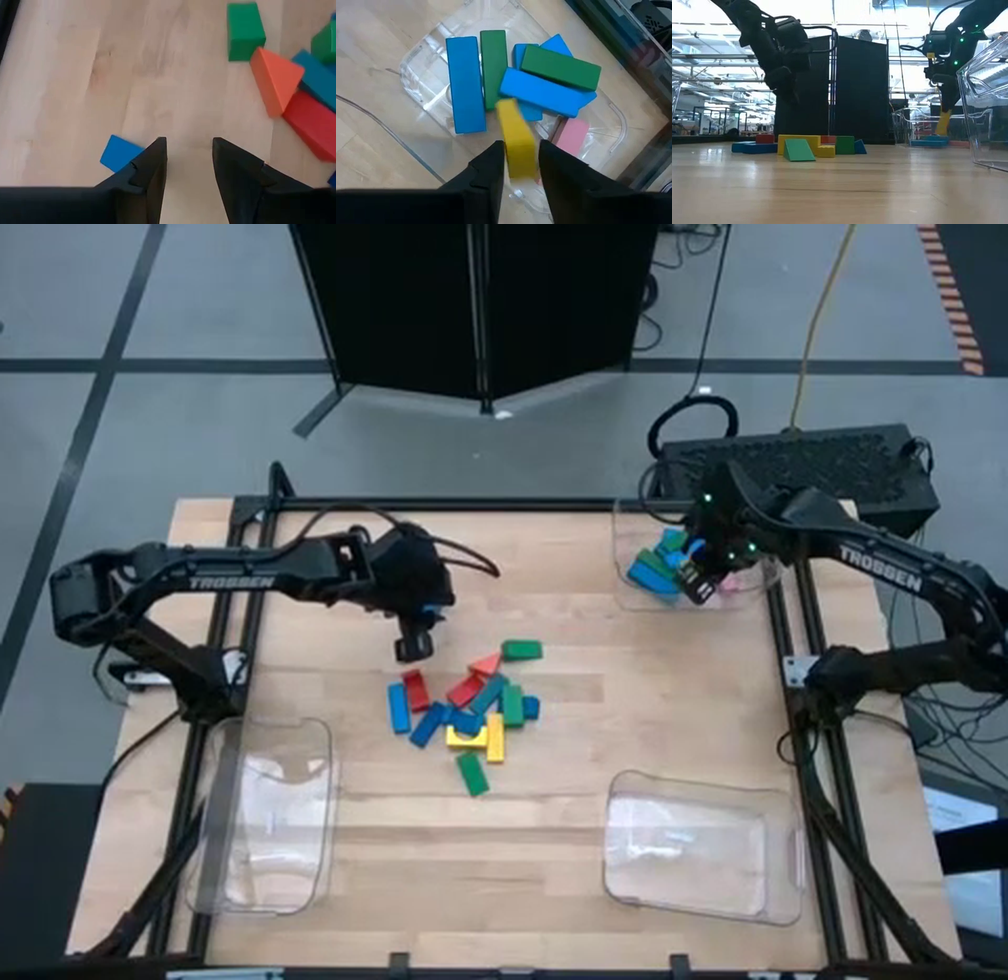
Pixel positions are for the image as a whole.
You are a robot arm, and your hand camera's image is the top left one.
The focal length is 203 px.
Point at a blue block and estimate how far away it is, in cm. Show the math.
Location: (118, 152)
Endpoints: (113, 171), (128, 141)
Size in the image = sqrt((128 - 113)^2 + (171 - 141)^2) = 34 px
True size: about 3.0 cm
Depth = focal length * true size / size in the image = 203 * 3.0 / 34 = 17.9 cm
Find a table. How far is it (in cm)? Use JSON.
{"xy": [64, 93], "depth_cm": 21.2}
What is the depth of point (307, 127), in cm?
16.6
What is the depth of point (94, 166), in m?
0.20
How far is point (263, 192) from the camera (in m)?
0.06
